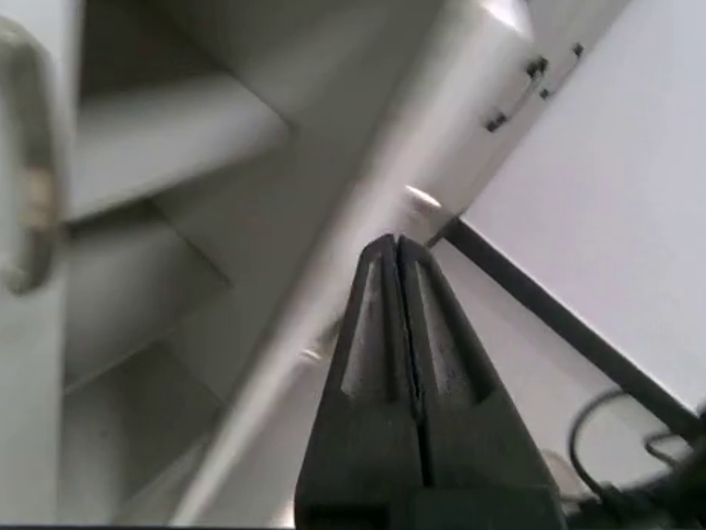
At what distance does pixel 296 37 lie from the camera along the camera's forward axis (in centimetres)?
35.4

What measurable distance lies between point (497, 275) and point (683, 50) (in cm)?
55.3

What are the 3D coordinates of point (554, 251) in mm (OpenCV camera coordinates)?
(435, -30, 1068)

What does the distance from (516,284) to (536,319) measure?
0.338ft

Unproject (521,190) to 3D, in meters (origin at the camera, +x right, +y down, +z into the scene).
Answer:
(0.353, -0.157, 1.043)

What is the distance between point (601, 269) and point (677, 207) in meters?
0.188

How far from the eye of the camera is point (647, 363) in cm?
106.7

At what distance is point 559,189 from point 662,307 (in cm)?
32.2

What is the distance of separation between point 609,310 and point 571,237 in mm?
185

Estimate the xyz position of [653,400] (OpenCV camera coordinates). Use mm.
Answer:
(663, 299, 1078)

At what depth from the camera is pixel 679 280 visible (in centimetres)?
96.1

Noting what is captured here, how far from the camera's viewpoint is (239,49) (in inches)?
14.56

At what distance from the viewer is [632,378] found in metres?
1.092

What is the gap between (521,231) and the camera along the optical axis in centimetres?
108.4

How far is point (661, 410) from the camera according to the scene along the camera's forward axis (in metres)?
1.077

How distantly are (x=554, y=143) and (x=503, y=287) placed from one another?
35.4 cm

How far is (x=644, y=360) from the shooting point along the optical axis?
3.504ft

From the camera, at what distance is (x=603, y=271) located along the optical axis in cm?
103.1
